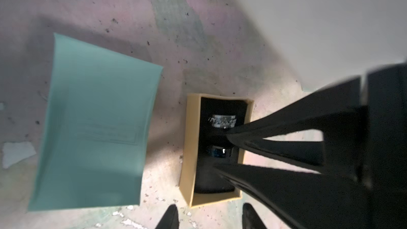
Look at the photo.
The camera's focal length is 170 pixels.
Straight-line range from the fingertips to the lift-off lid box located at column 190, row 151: 0.042 m.
